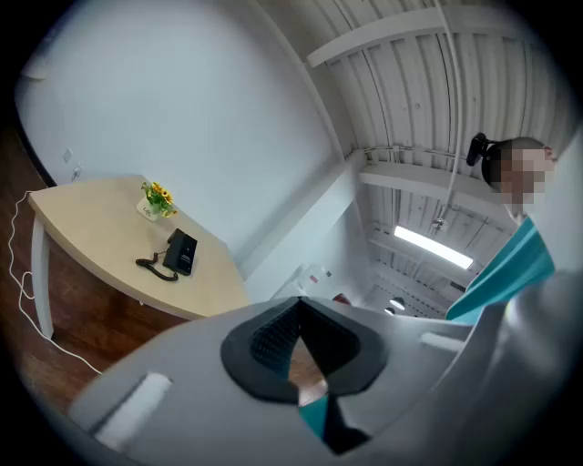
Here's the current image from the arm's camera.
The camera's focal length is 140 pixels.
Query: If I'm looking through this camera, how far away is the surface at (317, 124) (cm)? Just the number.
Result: 137.9
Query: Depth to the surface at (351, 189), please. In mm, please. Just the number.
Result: 1787
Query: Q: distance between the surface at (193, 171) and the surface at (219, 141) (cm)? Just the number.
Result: 33.2
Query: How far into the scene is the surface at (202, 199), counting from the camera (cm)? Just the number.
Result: 103.5
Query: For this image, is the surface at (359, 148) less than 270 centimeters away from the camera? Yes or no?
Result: yes
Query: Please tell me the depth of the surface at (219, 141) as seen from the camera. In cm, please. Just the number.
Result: 94.0
